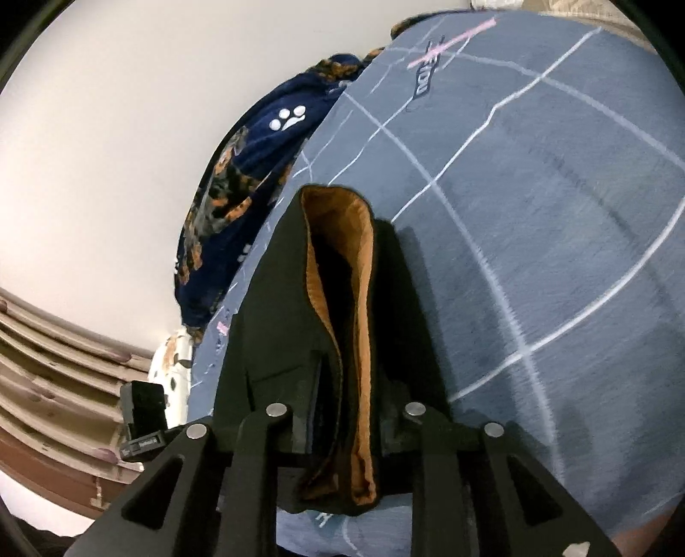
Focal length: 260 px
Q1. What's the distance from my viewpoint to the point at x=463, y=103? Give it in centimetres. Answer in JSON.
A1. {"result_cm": 15.2}

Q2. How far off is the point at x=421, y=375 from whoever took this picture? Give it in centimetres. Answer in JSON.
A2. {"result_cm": 12.1}

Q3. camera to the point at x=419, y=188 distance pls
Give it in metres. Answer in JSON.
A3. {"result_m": 0.173}

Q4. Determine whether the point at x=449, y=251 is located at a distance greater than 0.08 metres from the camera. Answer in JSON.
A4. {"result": true}

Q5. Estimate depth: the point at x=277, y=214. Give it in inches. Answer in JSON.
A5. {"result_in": 16.5}

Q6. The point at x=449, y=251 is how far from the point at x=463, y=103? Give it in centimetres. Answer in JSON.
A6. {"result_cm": 13.0}

